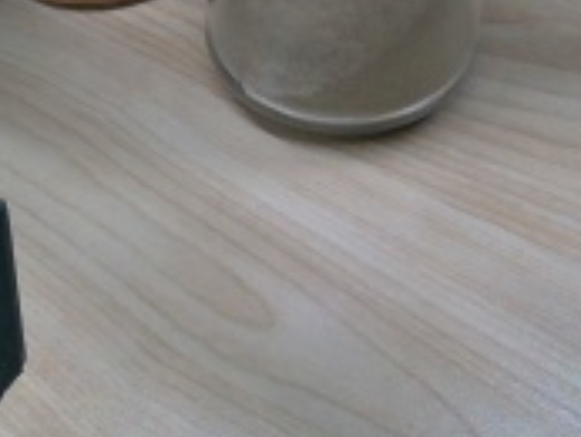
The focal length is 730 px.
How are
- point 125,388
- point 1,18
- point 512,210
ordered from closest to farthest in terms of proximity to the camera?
point 125,388 < point 512,210 < point 1,18

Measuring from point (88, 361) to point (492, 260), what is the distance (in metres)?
0.076

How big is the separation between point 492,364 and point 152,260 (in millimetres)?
64

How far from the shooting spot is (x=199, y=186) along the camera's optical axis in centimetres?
15.1

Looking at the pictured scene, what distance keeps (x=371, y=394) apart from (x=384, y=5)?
7.3 centimetres

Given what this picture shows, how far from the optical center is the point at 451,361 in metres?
0.126

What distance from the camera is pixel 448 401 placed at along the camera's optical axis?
121mm

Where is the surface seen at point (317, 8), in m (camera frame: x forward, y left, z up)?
(0.141, -0.005, 0.041)

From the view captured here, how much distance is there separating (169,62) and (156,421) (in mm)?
93

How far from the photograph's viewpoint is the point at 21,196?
0.148 m

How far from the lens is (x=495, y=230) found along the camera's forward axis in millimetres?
145

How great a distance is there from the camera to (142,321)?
0.129 m

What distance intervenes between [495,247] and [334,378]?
0.141ft

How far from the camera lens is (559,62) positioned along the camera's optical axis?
180mm

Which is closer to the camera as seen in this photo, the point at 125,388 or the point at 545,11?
the point at 125,388

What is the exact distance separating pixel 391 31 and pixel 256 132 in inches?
1.50

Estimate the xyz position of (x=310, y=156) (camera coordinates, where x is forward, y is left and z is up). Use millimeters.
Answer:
(157, -4, 14)

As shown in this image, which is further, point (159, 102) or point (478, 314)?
point (159, 102)

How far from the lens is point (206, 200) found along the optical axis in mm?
148

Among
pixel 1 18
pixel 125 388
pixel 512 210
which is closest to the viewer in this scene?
pixel 125 388

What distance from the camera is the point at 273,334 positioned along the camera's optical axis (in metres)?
0.128

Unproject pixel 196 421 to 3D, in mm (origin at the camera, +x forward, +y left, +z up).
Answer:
(117, 15, -32)

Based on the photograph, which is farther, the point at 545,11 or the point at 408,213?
the point at 545,11
